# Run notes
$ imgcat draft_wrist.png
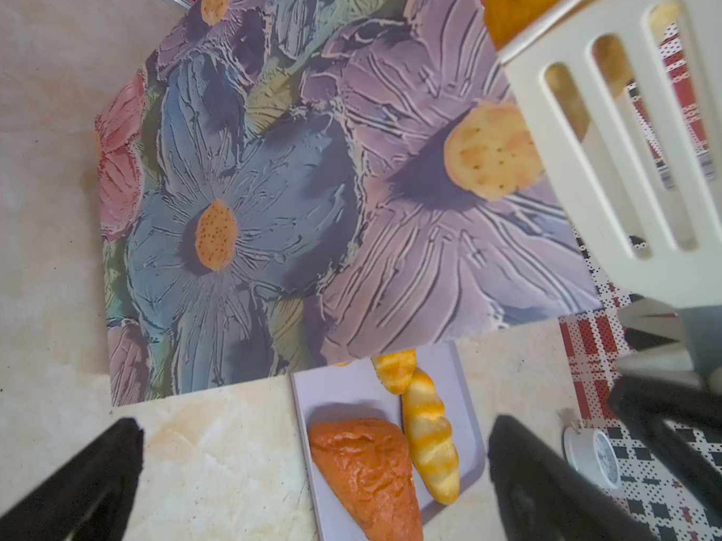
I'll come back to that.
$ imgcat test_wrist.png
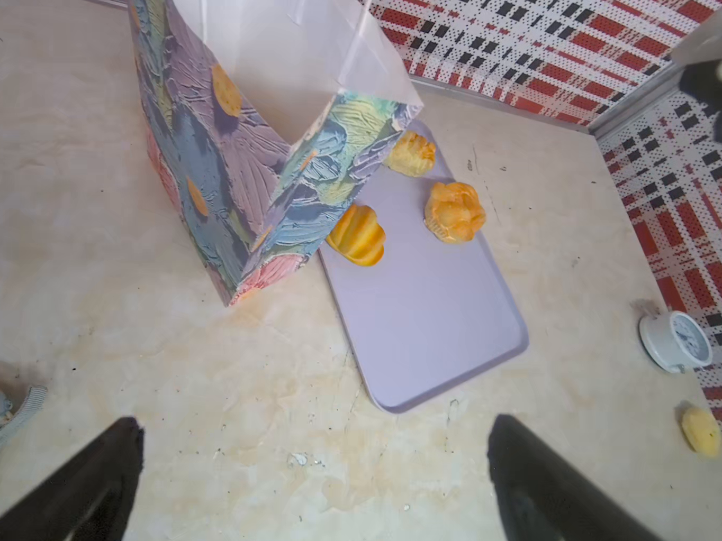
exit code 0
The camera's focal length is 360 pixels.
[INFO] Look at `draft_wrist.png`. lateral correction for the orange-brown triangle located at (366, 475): right
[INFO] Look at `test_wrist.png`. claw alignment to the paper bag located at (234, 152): 4.8 cm to the left, 3.1 cm up
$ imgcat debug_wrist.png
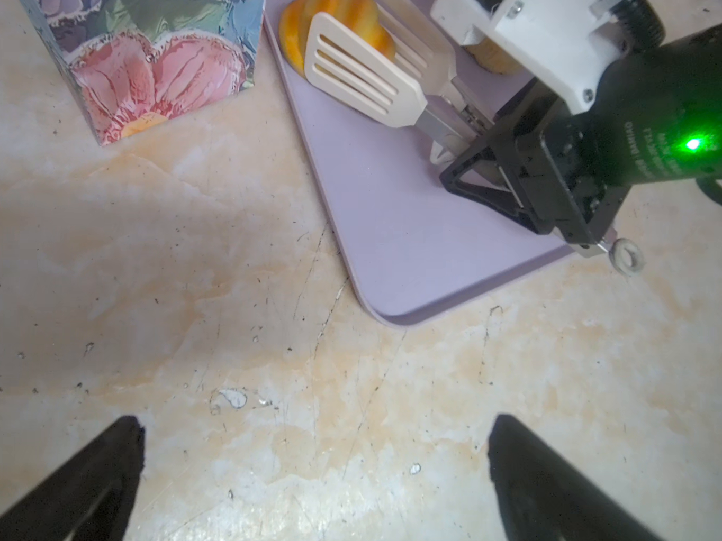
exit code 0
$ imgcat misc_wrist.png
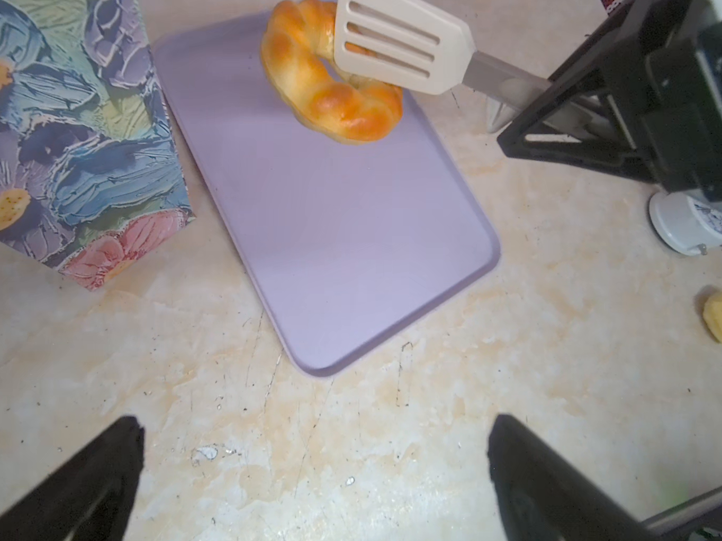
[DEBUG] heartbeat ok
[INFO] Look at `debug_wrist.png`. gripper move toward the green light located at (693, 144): 15.6 cm to the right, 5.3 cm up, 8.2 cm forward
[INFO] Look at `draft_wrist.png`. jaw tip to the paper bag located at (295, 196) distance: 8.1 cm
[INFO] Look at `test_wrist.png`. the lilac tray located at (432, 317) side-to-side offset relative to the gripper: 16.1 cm to the right
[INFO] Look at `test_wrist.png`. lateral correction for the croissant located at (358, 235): right
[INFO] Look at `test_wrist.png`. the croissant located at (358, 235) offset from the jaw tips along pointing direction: 33.2 cm
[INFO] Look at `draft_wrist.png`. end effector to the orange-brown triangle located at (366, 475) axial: 13.0 cm
